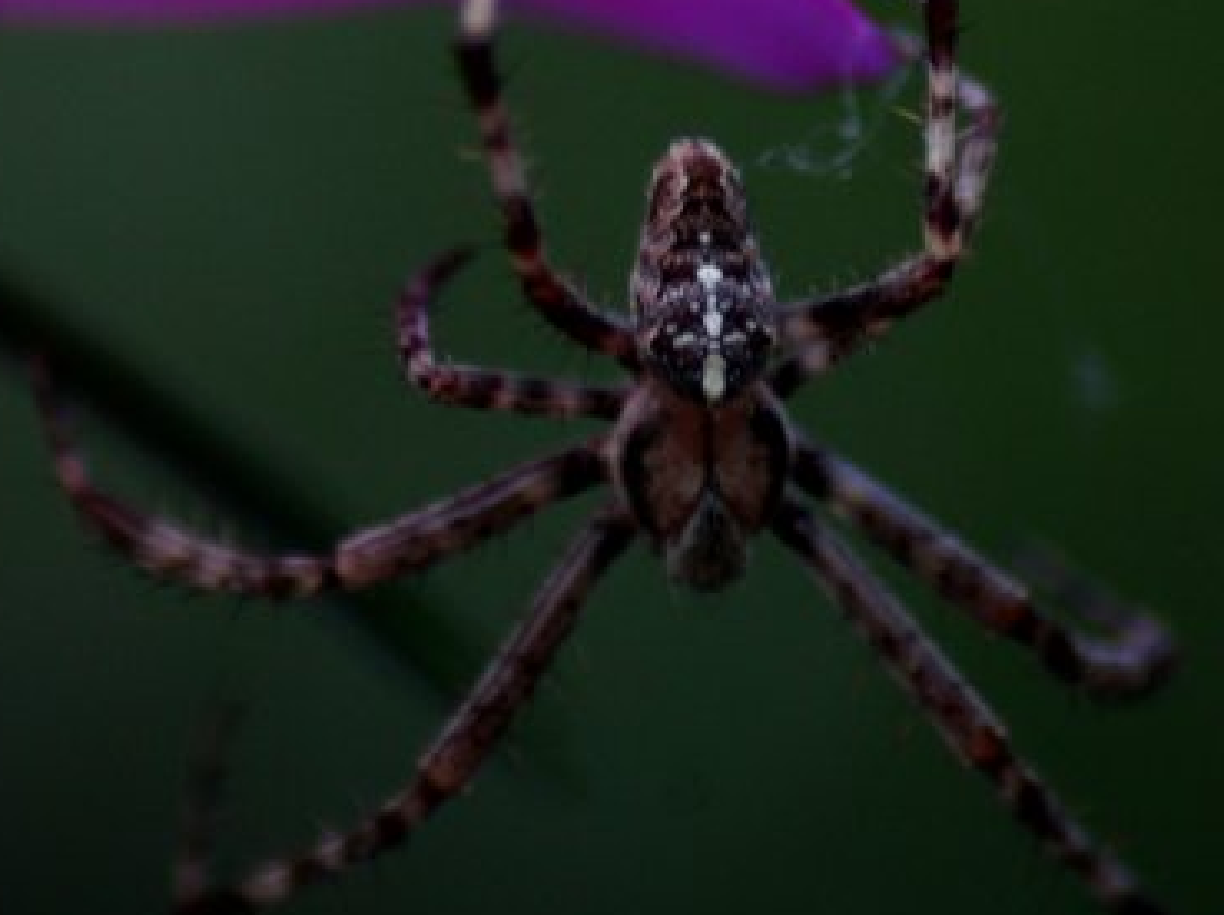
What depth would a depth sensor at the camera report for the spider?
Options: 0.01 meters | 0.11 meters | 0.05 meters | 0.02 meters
0.11 meters
